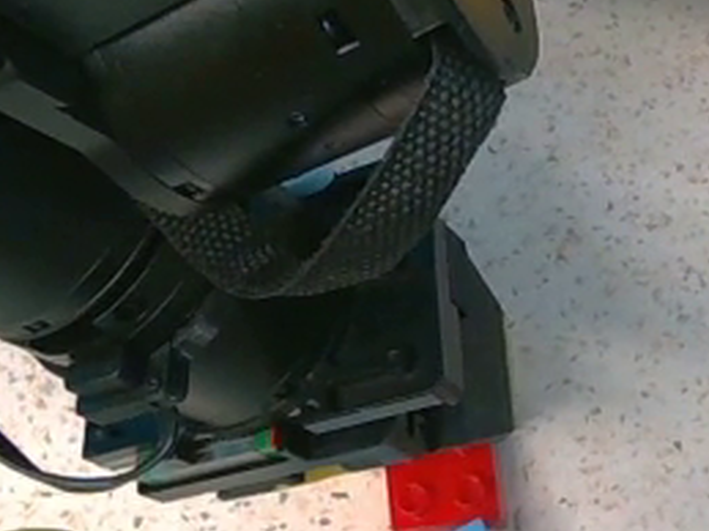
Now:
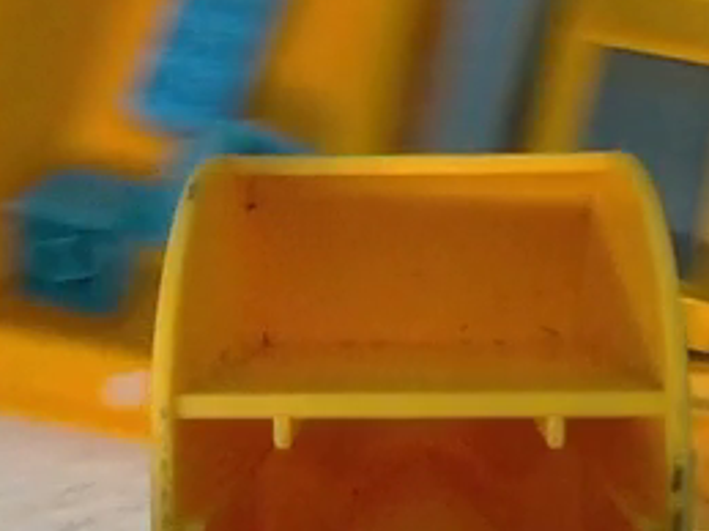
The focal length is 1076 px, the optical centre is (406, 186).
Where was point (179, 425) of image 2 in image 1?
moved
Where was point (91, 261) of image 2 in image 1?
out of view
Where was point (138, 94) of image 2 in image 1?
out of view
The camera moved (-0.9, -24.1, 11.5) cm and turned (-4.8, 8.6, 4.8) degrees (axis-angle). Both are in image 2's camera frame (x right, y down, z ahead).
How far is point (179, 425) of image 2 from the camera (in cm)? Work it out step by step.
Match in image 1: it moved, so can't triangulate
Estimated depth ~ 6.8 cm
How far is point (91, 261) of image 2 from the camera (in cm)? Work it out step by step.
Match in image 1: out of view, so can't triangulate
Estimated depth ~ 30.3 cm
